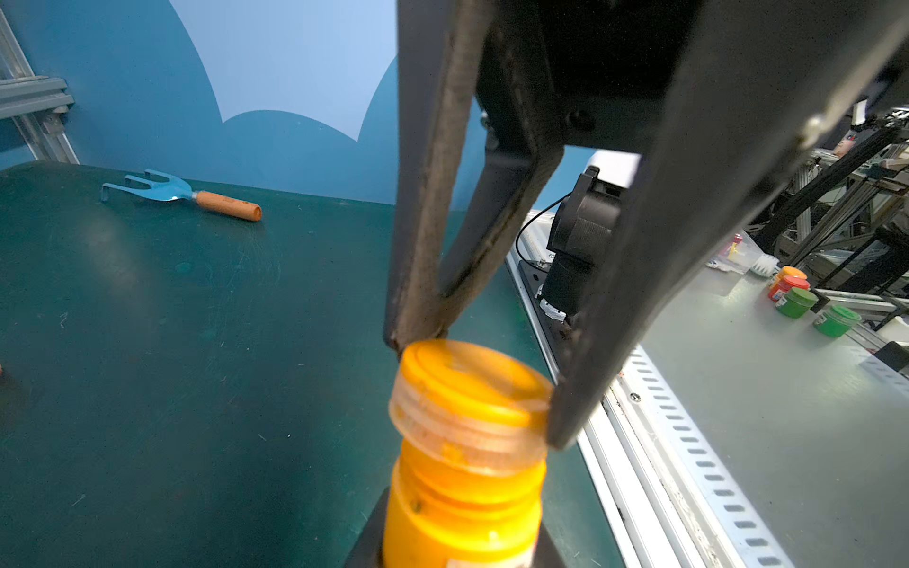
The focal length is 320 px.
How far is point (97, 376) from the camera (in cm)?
23.9
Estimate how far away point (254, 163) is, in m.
0.515
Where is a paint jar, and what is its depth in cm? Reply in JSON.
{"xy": [468, 407], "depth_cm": 6.0}
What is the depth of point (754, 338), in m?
0.444
